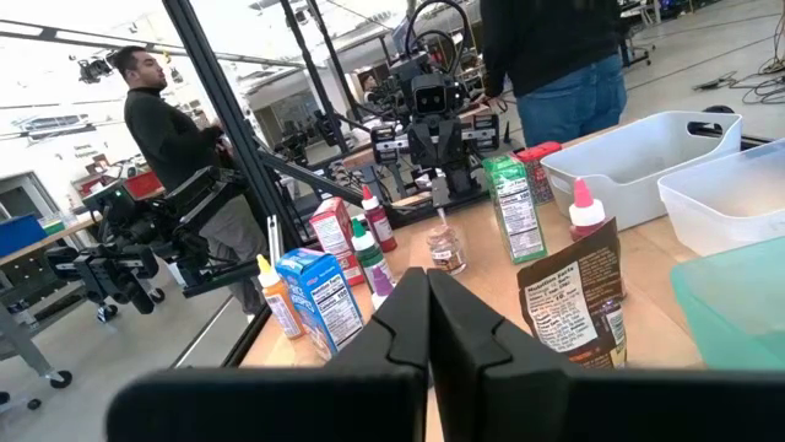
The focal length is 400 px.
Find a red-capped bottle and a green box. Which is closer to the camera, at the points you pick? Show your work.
Red-capped bottle: pixel (374, 210), depth ≈ 67.0 cm
Green box: pixel (505, 171), depth ≈ 45.2 cm
Compare the depths: 45.2 < 67.0
Closer to the camera: green box
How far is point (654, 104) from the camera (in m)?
3.78
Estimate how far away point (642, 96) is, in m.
4.20
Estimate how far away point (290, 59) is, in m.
4.09
